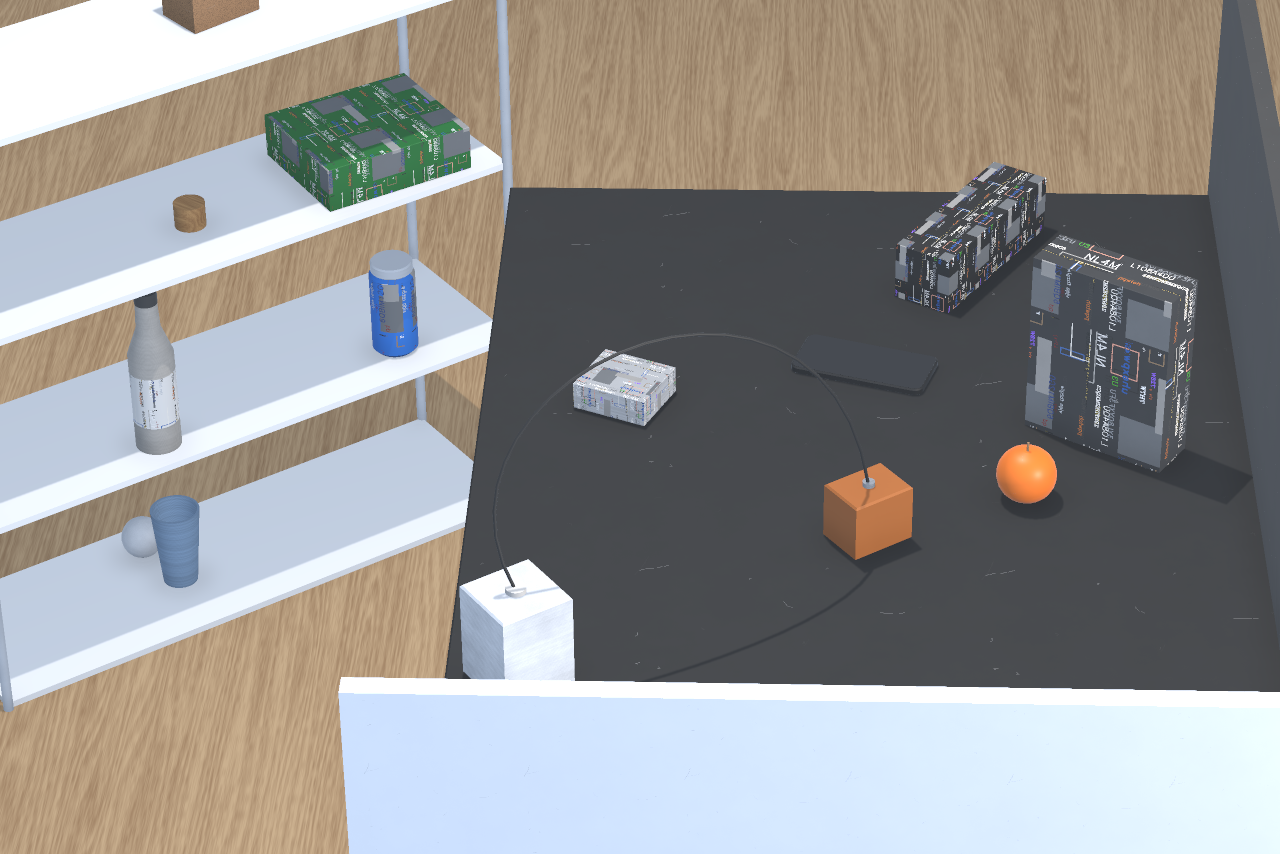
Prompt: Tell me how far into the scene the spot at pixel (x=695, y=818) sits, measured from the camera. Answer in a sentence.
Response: Its depth is about 3.06 m.

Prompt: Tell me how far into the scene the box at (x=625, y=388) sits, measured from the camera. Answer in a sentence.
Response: Its depth is about 4.17 m.

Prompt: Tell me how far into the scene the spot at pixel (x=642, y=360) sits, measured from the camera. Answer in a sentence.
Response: Its depth is about 4.21 m.

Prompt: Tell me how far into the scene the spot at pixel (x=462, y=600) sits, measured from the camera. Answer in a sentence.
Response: Its depth is about 3.76 m.

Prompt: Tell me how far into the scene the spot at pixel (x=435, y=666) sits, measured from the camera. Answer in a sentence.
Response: Its depth is about 5.17 m.

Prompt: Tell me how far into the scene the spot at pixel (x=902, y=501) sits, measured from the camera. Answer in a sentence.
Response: Its depth is about 3.95 m.

